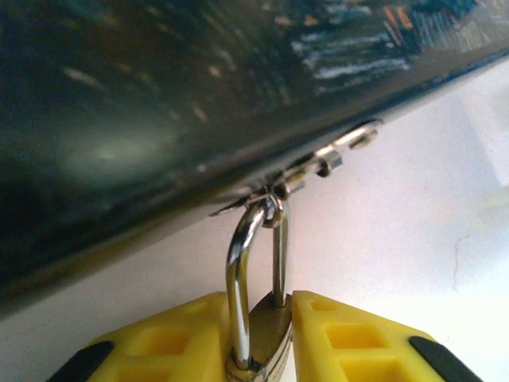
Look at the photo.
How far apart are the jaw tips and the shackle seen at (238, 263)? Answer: ~3.9 cm
